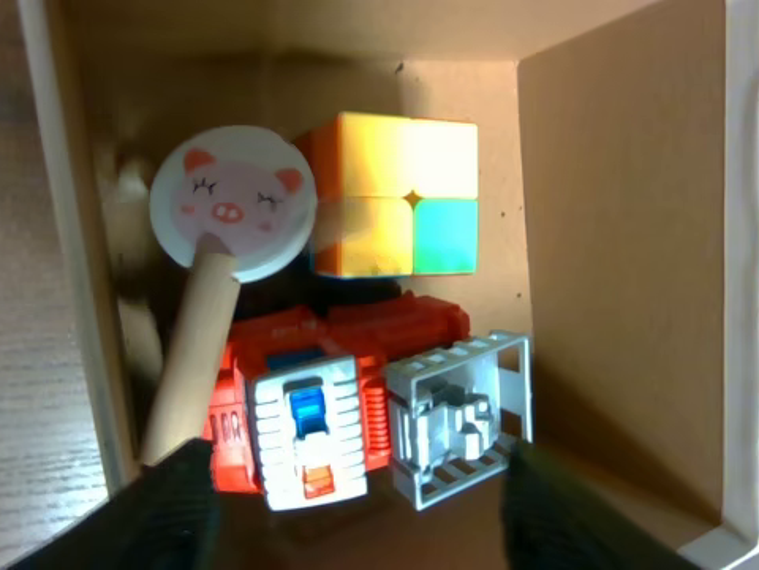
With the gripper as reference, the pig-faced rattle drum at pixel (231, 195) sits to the left.
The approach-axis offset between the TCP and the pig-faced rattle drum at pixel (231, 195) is 68 mm.
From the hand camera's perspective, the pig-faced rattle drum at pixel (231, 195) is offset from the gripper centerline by 32 mm up.
